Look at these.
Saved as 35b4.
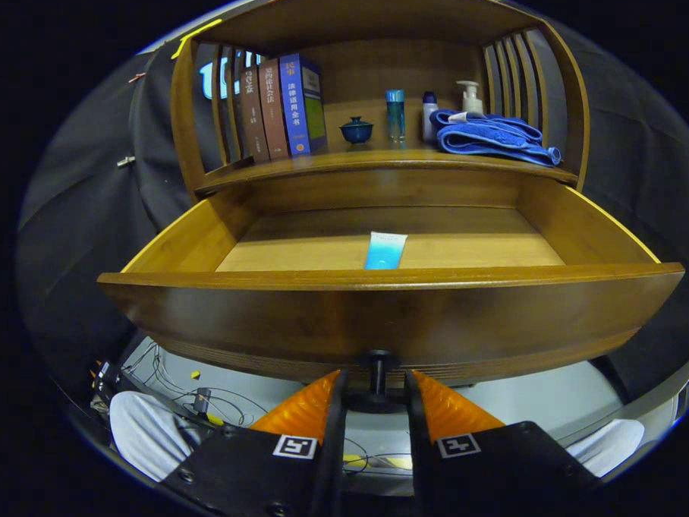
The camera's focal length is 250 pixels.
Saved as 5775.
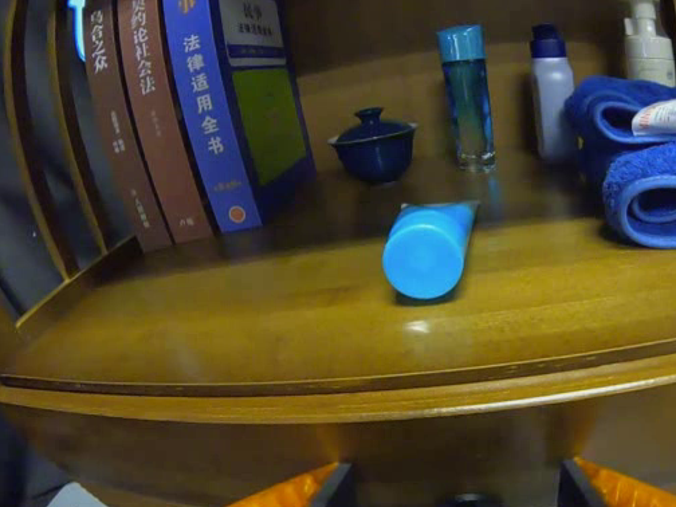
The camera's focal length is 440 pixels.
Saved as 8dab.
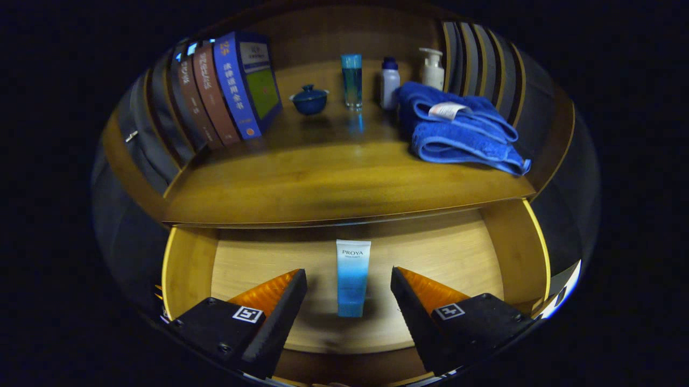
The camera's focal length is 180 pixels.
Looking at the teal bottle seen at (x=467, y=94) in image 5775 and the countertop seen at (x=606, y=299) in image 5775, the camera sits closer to the countertop.
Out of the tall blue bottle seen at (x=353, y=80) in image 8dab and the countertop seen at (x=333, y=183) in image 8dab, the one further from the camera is the tall blue bottle.
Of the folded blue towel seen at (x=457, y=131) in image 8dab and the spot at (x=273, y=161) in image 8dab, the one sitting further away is the spot at (x=273, y=161) in image 8dab.
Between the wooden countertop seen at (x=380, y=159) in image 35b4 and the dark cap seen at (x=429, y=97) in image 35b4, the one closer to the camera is the wooden countertop.
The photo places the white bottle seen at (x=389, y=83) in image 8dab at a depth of 24 cm.
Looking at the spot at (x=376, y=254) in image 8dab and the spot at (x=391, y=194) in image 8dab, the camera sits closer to the spot at (x=391, y=194) in image 8dab.
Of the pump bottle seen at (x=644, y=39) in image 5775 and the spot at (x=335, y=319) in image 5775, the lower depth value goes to the spot at (x=335, y=319) in image 5775.
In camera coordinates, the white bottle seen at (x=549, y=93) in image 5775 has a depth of 29 cm.
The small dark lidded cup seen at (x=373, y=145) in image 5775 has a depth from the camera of 32 cm.
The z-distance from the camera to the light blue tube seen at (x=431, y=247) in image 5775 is 15 cm.
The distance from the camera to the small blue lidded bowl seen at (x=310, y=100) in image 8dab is 24 cm.
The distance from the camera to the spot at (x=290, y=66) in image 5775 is 41 cm.
